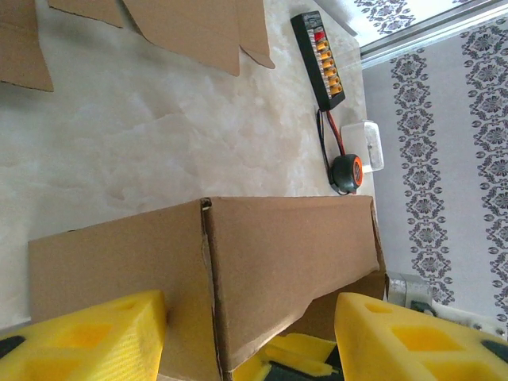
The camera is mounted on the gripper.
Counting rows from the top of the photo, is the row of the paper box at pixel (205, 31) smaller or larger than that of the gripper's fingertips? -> smaller
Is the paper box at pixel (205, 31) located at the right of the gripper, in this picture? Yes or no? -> no
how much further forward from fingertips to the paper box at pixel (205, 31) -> 27.9 centimeters
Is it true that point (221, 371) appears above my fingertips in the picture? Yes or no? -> no
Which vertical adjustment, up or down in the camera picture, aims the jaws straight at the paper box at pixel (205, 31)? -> up
